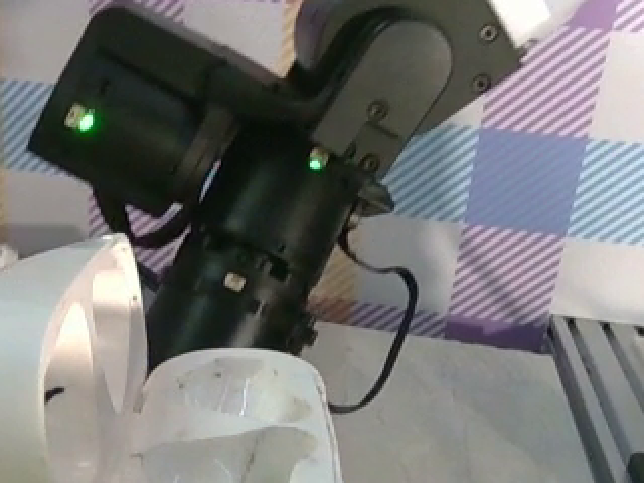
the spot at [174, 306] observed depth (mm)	290
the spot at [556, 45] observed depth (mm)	666
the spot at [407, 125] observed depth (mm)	274
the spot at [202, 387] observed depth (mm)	80
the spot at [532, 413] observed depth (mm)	582
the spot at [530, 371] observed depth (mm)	641
